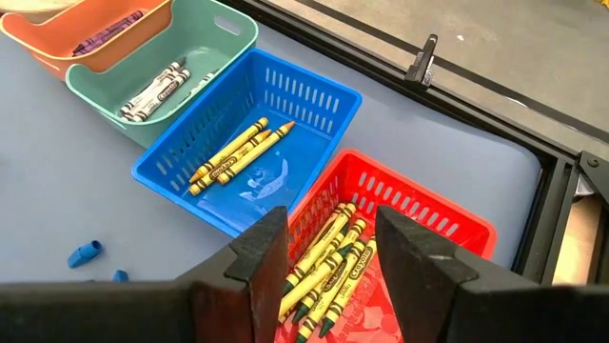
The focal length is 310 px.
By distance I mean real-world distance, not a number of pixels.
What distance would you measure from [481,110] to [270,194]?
0.228m

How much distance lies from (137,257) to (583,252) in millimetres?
356

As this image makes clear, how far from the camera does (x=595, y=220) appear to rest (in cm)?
26.5

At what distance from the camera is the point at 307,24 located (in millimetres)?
368

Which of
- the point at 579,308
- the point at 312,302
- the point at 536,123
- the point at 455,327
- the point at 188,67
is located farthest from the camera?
the point at 536,123

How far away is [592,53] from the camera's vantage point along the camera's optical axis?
1.752m

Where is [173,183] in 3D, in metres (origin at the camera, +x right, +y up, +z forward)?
(-0.103, -0.010, 0.245)

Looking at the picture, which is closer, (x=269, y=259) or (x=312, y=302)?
(x=269, y=259)

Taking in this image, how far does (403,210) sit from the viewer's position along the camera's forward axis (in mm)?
225

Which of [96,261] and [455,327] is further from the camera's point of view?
[96,261]

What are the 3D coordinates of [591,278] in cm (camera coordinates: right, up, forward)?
(22.5, -8.4, 23.9)

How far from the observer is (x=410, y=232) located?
0.081m

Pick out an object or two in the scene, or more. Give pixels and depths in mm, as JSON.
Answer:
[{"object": "red basket", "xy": [428, 214], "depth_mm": 214}]

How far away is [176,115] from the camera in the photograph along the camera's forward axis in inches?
9.27

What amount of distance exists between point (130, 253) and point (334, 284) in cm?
15.5

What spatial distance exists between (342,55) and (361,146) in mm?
121

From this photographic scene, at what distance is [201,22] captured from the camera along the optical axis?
0.321 metres

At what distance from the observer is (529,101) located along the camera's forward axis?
153.5 centimetres
